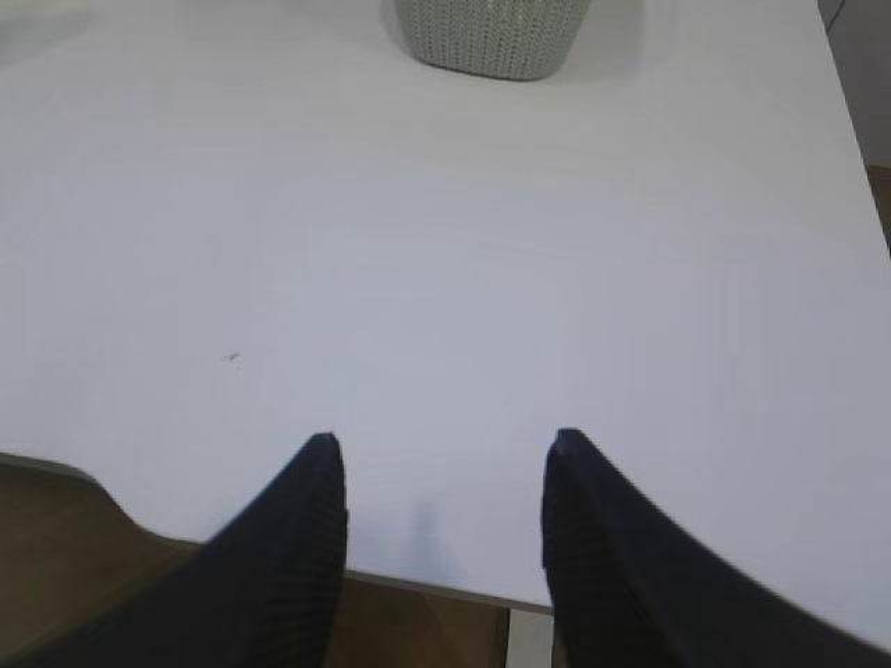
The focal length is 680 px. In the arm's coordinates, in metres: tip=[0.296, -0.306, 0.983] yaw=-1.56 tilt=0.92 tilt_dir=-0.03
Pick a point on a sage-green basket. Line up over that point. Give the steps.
Sage-green basket: at (518, 41)
Going straight down, the gripper lands at: (403, 594)
Gap right in the image ~ 0.075 m
Gap up in the image ~ 0.363 m
Image right, in the arm's axes = (cos(yaw), sin(yaw)) = (cos(-1.56), sin(-1.56)) = (0.011, -1.000)
Image up, in the arm's axes = (-sin(yaw), cos(yaw)) = (1.000, 0.011)
Move = gap right * image right + gap up * image up = 0.075 * (0.011, -1.000) + 0.363 * (1.000, 0.011) = (0.364, -0.071) m
Target = tip + move = (0.296, -0.306) + (0.364, -0.071) = (0.660, -0.377) m
Length of the move = sqrt(0.364**2 + (-0.071)**2) = 0.371 m
Lined up already (within 0.02 m)? 0.371 >= 0.02, so no
